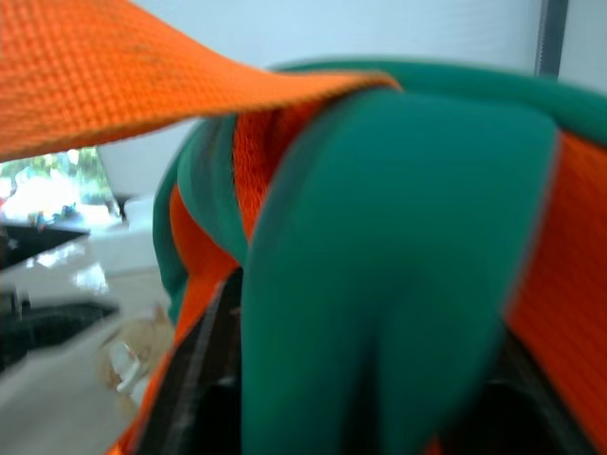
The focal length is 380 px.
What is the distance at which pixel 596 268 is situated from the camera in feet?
0.218

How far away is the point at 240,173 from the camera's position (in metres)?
0.078

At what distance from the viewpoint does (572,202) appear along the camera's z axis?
67 mm

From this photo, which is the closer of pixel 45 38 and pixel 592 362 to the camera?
pixel 45 38

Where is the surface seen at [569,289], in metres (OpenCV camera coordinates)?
(0.050, 0.011, 0.068)

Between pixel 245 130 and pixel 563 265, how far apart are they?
0.066m

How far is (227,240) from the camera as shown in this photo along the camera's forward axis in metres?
0.086

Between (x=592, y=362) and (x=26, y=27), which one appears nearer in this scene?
(x=26, y=27)

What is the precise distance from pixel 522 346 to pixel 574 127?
41 mm

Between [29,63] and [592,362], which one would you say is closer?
[29,63]

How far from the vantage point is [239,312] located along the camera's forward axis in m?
0.067

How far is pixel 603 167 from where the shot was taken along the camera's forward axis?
6.4cm

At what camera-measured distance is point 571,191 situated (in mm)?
67

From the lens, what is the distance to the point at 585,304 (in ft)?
0.221

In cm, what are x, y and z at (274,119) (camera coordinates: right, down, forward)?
(-0.5, -2.1, 7.2)

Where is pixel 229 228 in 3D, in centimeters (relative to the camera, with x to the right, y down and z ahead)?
(-1.5, 0.0, 8.4)

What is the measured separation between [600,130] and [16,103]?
91mm

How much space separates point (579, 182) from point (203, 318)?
0.072 metres

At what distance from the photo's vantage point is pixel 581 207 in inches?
2.61

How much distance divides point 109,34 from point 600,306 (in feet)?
0.298
